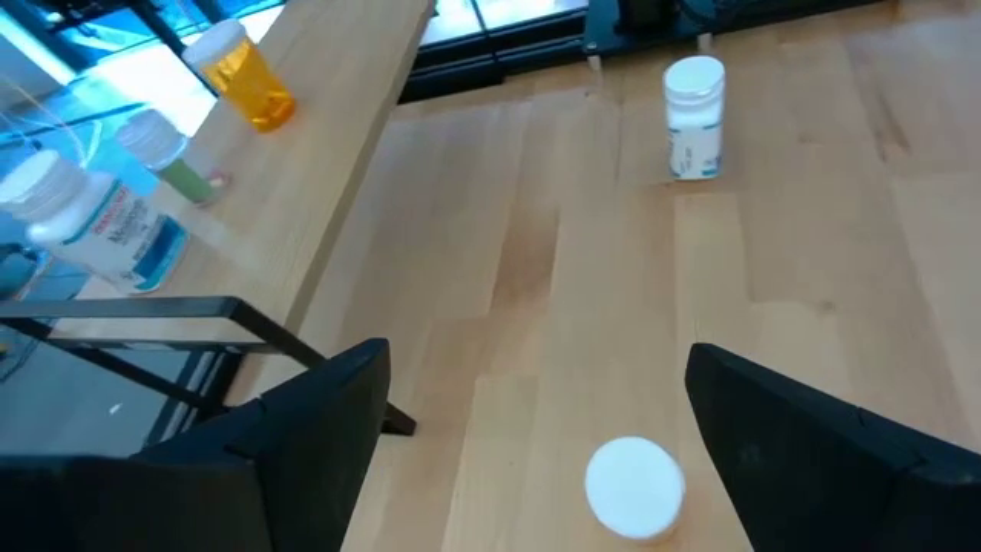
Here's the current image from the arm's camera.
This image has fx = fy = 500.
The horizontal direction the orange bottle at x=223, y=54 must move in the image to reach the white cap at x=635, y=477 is right.
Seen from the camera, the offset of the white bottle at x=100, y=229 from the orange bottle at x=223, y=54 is 4 cm to the left, 13 cm down and 6 cm back.
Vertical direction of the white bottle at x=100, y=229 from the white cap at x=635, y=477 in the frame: up
